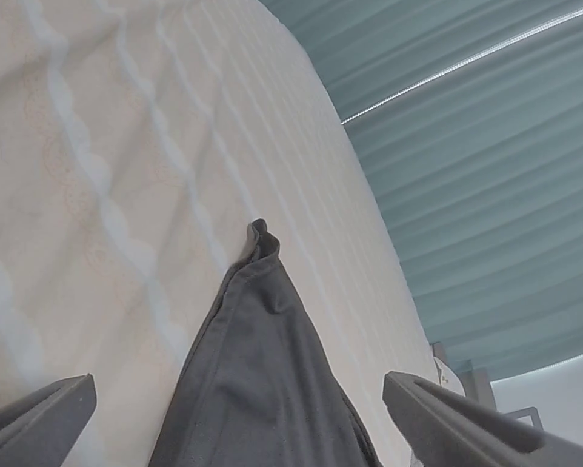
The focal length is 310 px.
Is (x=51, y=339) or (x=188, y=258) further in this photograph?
(x=188, y=258)

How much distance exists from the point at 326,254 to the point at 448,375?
1270 mm

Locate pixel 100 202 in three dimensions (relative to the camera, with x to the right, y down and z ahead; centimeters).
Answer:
(-10.1, -1.6, 14.7)

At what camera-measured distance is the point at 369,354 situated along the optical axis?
1.612 feet

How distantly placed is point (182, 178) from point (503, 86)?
163.4cm

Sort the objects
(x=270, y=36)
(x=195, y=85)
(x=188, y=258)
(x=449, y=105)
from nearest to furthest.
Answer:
(x=188, y=258)
(x=195, y=85)
(x=270, y=36)
(x=449, y=105)

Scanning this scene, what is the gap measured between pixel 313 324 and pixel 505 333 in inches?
71.10

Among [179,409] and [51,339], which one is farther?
[179,409]

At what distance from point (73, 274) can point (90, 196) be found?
0.145ft

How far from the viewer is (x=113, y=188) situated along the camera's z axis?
158mm

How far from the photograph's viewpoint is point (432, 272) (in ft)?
5.30

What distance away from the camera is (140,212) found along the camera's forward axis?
172 millimetres

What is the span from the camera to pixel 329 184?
0.62 meters

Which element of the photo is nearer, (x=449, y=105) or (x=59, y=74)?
(x=59, y=74)

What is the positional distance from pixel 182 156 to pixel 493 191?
63.18 inches

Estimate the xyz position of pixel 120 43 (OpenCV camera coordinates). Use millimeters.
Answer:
(-127, -148, 196)

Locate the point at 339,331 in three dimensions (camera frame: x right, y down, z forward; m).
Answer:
(0.063, 0.125, 0.398)

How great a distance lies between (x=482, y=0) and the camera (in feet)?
3.83

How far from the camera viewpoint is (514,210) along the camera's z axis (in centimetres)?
140.3

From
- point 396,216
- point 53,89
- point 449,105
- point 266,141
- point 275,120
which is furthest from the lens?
point 396,216

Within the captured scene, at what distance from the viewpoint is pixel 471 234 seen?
1503 mm

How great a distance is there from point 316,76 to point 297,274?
1052 millimetres

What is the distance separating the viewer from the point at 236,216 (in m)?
0.27
